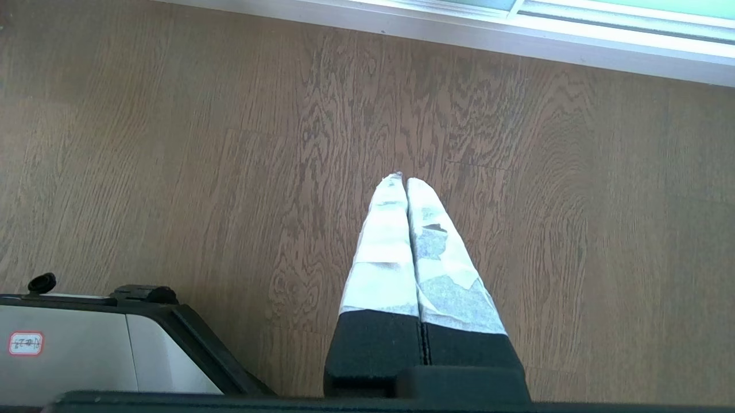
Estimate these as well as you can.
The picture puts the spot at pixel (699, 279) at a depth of 26 in.
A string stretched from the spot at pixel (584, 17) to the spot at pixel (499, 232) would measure 15 in.
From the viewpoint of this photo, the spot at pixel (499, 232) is 25 in away.
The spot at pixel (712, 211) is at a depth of 26 in.
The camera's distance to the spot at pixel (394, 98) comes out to 26 in.
